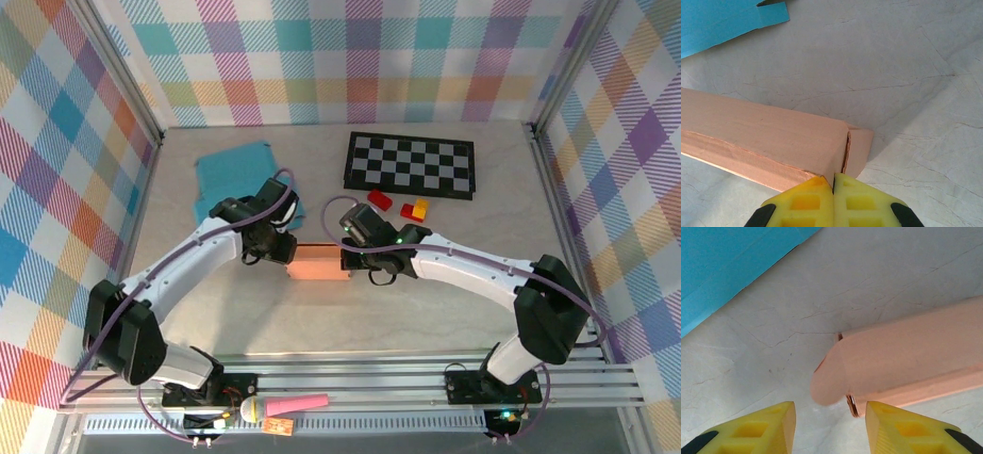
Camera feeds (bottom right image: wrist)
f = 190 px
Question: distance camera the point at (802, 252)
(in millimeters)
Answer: 197 mm

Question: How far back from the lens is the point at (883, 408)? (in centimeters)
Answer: 8.0 cm

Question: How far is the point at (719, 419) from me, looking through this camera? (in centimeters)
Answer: 22.7 cm

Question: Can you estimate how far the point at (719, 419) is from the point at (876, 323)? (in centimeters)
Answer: 22.3 cm

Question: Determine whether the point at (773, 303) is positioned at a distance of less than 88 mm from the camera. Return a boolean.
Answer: false

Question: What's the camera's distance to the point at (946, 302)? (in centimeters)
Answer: 20.0 cm

